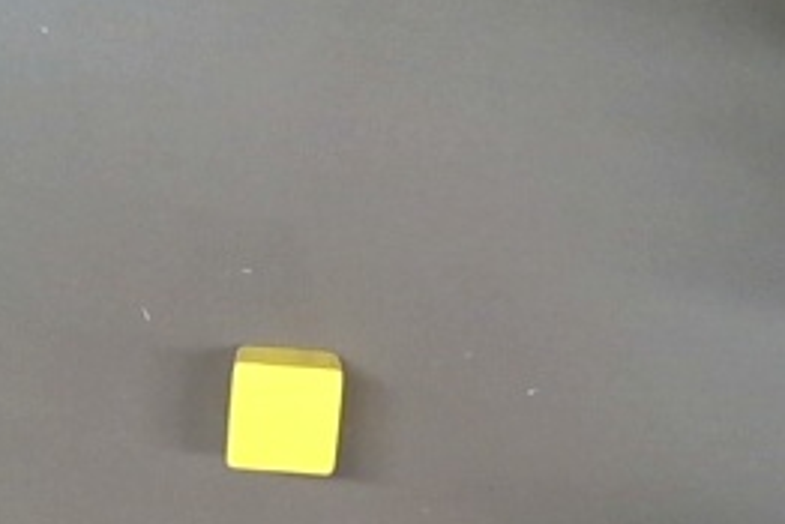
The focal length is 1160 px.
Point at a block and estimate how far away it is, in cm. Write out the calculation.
Position in the image: (286, 390)
Endpoints: (232, 406), (340, 415)
Apparent span = √((340 - 232)² + (415 - 406)²) = 108 px
Real span ≈ 4.9 cm
Depth = focal length × real span / apparent span = 1160 × 4.9 / 108 = 52.6 cm
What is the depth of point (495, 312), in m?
0.562
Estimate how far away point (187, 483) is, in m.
0.584
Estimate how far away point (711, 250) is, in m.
0.552
